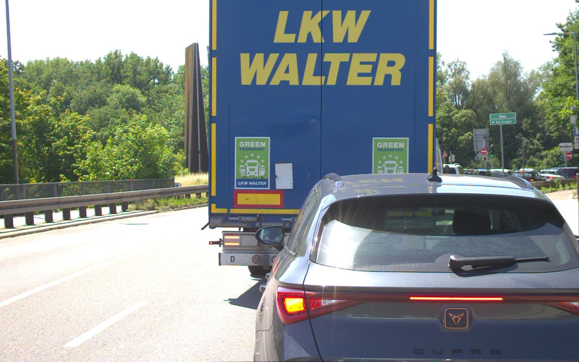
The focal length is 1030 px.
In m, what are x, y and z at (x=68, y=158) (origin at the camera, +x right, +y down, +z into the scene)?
(-9.70, -0.85, 45.76)

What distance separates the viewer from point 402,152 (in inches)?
450

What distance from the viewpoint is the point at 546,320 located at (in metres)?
4.14

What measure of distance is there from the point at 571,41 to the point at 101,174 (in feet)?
99.0

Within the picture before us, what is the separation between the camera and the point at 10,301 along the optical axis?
38.3 feet

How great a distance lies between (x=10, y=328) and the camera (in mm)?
9709

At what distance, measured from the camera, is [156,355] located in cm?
823

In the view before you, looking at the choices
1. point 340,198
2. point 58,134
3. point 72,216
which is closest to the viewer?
point 340,198

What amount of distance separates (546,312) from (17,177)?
104ft

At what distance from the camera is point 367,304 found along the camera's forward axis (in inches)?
164

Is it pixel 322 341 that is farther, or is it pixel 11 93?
pixel 11 93

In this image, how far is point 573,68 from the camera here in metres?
60.1

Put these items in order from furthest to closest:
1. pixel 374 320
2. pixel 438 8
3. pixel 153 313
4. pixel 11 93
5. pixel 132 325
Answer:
pixel 11 93 > pixel 438 8 > pixel 153 313 > pixel 132 325 > pixel 374 320

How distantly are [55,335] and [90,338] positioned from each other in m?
0.36

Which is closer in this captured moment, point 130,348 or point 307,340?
point 307,340

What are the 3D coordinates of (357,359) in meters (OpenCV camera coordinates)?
(0.28, 0.73, 4.18)

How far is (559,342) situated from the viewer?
13.7 ft

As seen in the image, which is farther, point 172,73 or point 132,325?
point 172,73

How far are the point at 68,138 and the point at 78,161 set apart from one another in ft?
6.36

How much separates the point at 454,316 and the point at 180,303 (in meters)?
7.53

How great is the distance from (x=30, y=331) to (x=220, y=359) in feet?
7.27

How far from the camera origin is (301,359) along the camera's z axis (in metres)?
4.22

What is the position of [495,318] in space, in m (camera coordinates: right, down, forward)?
(0.84, 0.57, 4.18)
